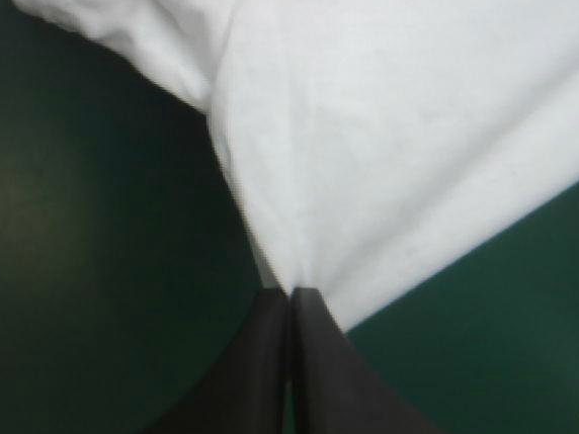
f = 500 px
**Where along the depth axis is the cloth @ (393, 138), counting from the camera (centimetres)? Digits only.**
17.0

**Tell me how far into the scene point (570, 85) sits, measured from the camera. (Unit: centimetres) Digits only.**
18.0

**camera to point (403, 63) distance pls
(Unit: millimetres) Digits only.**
167

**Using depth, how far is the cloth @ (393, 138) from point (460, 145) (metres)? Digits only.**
0.026

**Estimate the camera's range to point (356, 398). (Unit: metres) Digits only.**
0.075

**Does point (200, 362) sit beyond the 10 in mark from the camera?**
Nope

